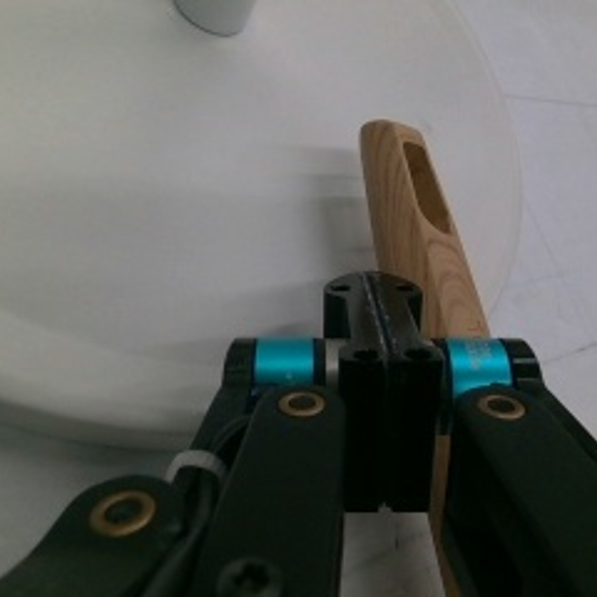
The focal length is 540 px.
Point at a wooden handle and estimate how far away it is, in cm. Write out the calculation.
Pixel: (419, 254)
Opposite edges: (377, 246), (450, 222)
Span in pixels = √((450 - 377)² + (246 - 222)²) = 77 px
Physical span ≈ 1.5 cm
Distance from the camera = focal length × physical span / span in pixels = 540 × 1.5 / 77 = 10.5 cm
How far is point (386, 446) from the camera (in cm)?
7.8
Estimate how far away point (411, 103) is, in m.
0.16
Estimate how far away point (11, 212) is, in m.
0.09
